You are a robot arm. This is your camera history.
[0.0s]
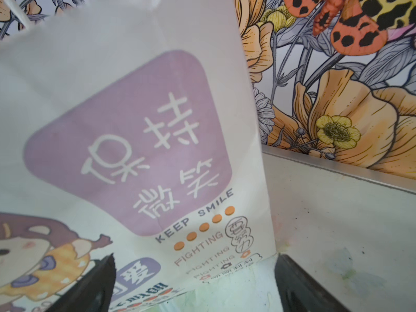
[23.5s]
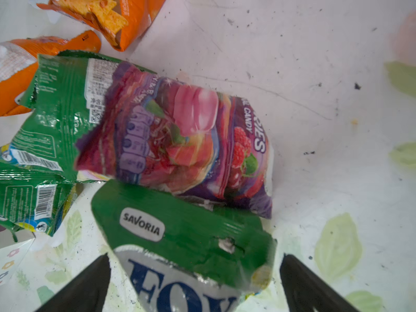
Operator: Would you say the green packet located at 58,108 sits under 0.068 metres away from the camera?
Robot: No
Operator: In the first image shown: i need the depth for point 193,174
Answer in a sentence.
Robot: Measured from the camera, point 193,174 is 0.104 metres away.
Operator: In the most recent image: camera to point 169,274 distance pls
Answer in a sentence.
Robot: The camera sees point 169,274 at a depth of 0.073 metres.
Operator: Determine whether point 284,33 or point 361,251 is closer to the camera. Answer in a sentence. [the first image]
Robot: Looking at point 284,33 and point 361,251, what sits nearer the lens is point 361,251.
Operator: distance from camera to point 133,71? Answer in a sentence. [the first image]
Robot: The distance between the lens and point 133,71 is 0.064 metres.
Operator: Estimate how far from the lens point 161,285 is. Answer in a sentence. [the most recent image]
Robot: The camera sees point 161,285 at a depth of 0.073 metres.
